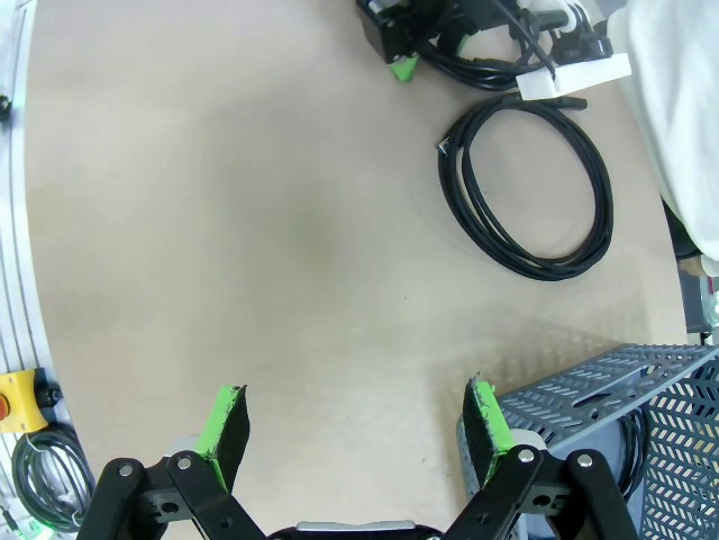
Need depth of the spot at pixel (x=305, y=359) from the camera.
A: 11.5 inches
B: 23.5 inches
=> A: 11.5 inches
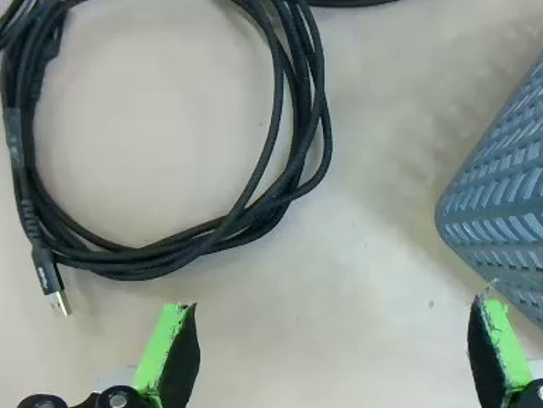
Need depth of the spot at pixel (x=251, y=55) from the camera.
A: 16.8 inches
B: 10.3 inches
=> B: 10.3 inches
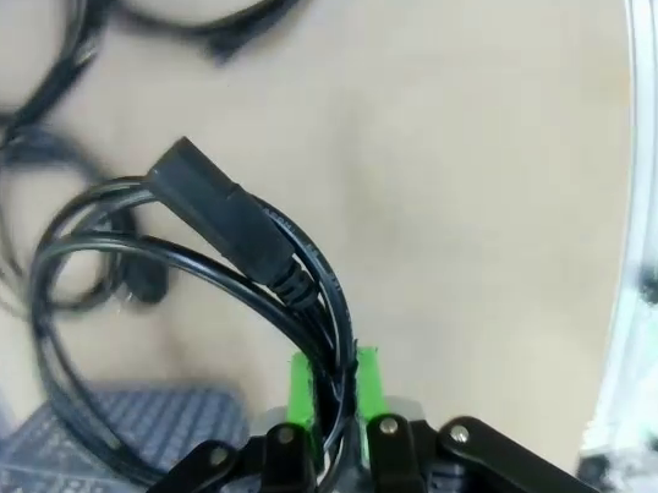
Need depth of the spot at pixel (x=191, y=338) from the camera.
A: 12.7 inches
B: 7.0 inches
=> A: 12.7 inches
